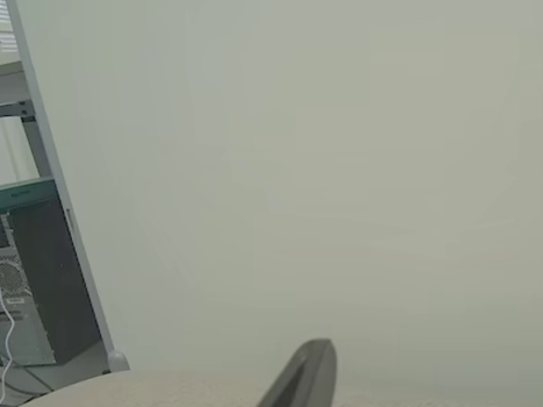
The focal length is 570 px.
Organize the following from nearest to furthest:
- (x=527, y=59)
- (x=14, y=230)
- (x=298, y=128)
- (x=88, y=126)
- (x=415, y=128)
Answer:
(x=527, y=59) → (x=415, y=128) → (x=298, y=128) → (x=88, y=126) → (x=14, y=230)

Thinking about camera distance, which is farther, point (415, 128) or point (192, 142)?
point (192, 142)

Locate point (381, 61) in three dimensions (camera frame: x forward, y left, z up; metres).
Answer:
(0.725, -0.133, 0.173)

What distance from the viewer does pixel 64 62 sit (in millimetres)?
1040

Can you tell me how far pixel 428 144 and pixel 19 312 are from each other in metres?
1.392

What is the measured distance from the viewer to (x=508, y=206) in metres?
0.658

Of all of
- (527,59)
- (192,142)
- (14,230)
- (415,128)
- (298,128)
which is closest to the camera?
(527,59)

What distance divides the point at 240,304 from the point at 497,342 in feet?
1.365

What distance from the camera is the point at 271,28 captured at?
2.653 feet

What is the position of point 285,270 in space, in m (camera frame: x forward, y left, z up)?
(0.874, -0.019, -0.097)

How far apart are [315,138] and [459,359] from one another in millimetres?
354

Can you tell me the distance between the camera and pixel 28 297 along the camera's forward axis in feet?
5.742

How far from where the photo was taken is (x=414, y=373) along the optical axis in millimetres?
774

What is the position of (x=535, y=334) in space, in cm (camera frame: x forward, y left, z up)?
(65.9, -32.3, -15.9)

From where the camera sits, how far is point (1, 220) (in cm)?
170.9

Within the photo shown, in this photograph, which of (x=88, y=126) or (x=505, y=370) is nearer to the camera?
(x=505, y=370)

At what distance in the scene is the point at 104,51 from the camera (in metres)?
0.986

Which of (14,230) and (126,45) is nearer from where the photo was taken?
(126,45)

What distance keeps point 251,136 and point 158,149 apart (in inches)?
6.79

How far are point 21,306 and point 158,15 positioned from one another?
43.47 inches

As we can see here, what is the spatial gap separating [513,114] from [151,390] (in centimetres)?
49.6

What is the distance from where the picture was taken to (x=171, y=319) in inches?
40.97

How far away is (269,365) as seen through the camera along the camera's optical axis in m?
0.935
